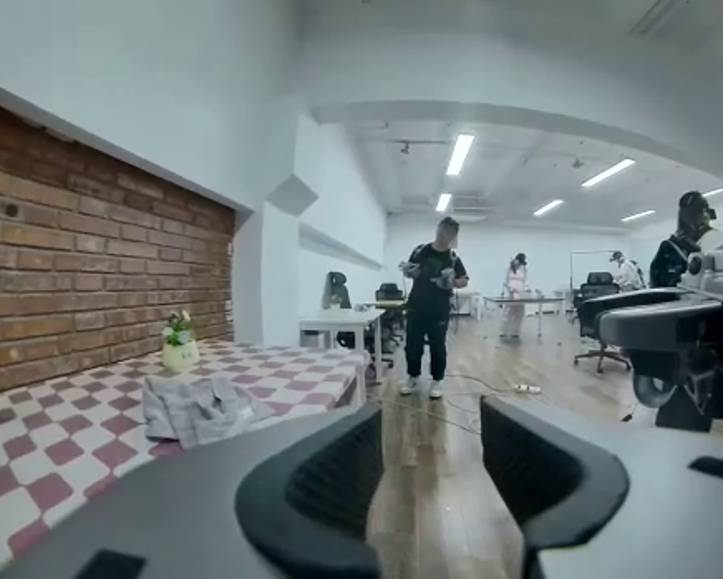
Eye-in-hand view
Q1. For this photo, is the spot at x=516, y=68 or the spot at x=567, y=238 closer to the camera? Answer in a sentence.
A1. The nearer to the camera, of the spot at x=516, y=68 and the spot at x=567, y=238, is the spot at x=516, y=68.

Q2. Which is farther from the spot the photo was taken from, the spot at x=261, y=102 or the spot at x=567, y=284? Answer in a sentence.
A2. Between the spot at x=261, y=102 and the spot at x=567, y=284, the greater distance from the camera belongs to the spot at x=567, y=284.

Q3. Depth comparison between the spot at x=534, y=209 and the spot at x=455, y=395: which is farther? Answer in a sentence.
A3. Of the pair the spot at x=534, y=209 and the spot at x=455, y=395, the one farther out is the spot at x=534, y=209.

